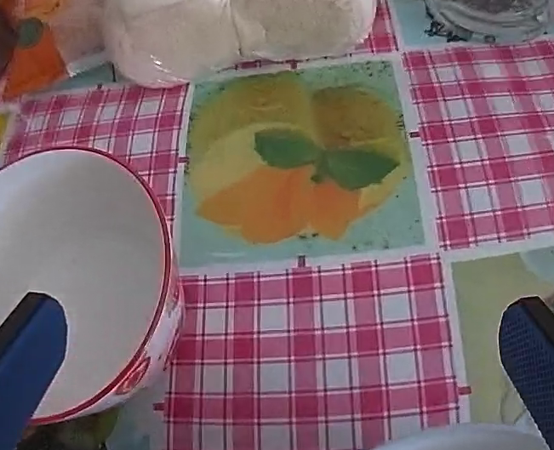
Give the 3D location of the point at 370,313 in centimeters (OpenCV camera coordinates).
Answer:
(3.9, 3.8, 21.8)

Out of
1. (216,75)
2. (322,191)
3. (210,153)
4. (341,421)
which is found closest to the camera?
(341,421)

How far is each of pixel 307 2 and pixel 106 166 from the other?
0.413ft

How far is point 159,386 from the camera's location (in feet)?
0.720

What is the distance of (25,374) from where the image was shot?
0.092 meters

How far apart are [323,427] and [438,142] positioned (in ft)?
0.469

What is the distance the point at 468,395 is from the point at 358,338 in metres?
0.052

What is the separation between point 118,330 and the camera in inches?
9.15

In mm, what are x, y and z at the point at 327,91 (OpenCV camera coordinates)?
(27, -70, 270)

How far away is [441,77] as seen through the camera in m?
0.264

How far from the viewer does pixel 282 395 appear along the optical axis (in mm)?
208

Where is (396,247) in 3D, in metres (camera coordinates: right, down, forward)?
(0.052, 0.011, 0.228)

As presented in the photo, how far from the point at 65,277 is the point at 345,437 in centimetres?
15.2

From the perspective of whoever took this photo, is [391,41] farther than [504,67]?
Yes

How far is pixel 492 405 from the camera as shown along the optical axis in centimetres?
19.1

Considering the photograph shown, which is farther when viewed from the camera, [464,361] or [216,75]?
[216,75]

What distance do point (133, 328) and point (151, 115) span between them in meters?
0.122

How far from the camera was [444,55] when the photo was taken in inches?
10.69

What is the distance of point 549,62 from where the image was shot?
256mm

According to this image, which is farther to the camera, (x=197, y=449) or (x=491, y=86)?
(x=491, y=86)

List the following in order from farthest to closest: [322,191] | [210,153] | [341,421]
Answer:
[210,153] → [322,191] → [341,421]

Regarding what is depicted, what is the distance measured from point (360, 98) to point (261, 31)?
63 mm

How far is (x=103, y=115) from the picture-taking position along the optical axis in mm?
291
